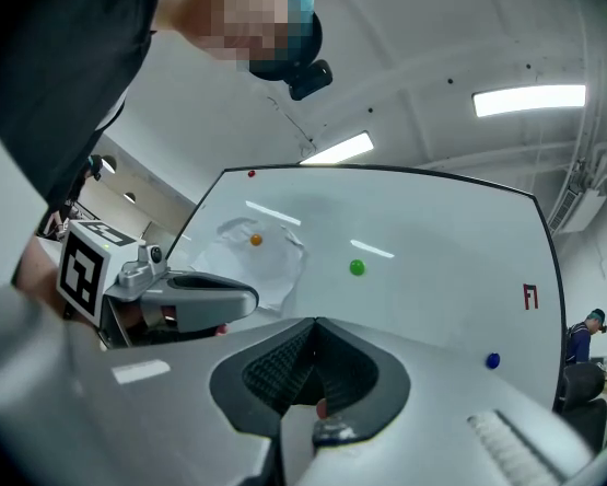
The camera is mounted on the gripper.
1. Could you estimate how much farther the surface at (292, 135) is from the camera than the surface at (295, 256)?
5.1 ft
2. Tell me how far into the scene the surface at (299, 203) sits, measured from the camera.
1.5 ft
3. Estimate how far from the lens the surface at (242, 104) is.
5.4 ft
